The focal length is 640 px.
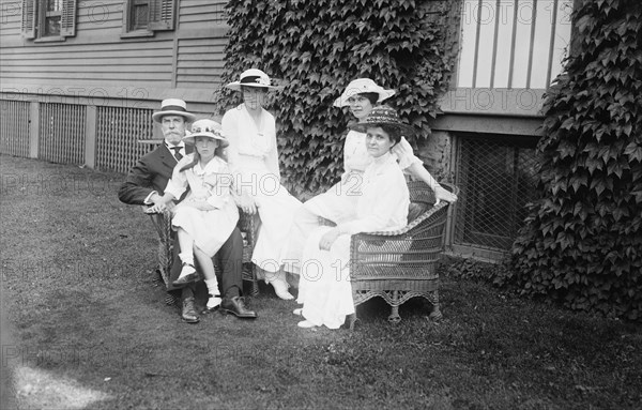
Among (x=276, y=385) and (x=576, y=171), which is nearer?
(x=276, y=385)

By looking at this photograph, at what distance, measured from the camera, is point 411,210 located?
5.68 metres

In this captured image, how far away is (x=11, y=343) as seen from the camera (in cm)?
438

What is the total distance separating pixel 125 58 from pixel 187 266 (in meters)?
8.47

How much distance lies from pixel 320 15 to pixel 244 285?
3267mm

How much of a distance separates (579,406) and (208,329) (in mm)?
2600

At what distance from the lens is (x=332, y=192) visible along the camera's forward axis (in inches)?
224

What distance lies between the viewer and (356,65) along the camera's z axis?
6.96 m

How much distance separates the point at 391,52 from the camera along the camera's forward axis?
6.92 metres

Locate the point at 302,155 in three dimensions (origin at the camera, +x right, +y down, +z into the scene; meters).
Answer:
(-0.22, -0.59, 7.70)

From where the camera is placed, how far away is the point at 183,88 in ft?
36.3

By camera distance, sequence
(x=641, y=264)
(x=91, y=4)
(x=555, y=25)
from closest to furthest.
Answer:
(x=641, y=264) < (x=555, y=25) < (x=91, y=4)

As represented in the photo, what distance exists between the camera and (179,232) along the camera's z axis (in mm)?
5152

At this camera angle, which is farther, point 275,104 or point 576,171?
point 275,104

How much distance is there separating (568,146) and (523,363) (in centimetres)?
220

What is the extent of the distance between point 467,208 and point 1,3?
14.0 meters

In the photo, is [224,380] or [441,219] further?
[441,219]

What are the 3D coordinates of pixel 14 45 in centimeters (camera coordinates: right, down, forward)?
(-740, -385, 1556)

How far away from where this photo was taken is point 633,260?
17.3ft

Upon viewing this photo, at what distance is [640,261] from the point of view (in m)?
5.25

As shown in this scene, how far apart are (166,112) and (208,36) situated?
527cm

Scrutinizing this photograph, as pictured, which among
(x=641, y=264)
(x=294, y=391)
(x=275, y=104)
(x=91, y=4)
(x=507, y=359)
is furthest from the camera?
(x=91, y=4)

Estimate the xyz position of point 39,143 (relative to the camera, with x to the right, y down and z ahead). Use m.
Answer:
(-6.49, -1.40, 14.84)
